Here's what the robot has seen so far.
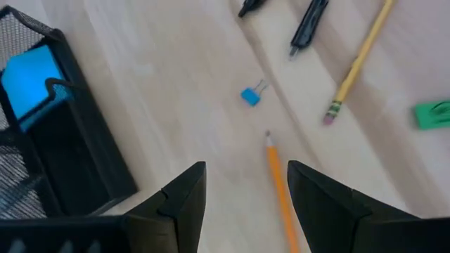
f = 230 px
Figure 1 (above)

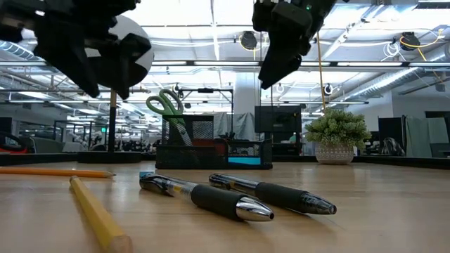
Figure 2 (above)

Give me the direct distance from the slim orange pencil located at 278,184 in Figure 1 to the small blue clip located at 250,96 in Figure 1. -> The distance is about 8.0 centimetres.
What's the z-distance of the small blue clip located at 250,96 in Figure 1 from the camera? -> Maybe 20.5 centimetres.
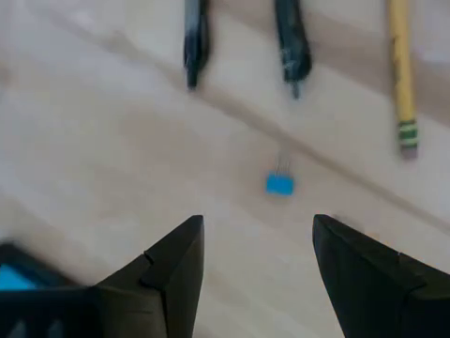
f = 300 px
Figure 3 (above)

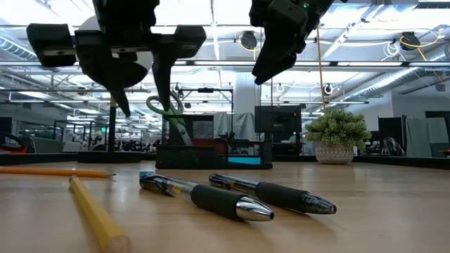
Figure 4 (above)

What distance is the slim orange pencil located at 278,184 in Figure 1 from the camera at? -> The slim orange pencil located at 278,184 in Figure 1 sits about 19.3 centimetres away.
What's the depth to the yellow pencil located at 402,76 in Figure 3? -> 14.5 centimetres or so.
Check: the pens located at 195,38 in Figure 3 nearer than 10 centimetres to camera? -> No
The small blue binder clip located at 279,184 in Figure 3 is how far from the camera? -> Roughly 17.2 centimetres.
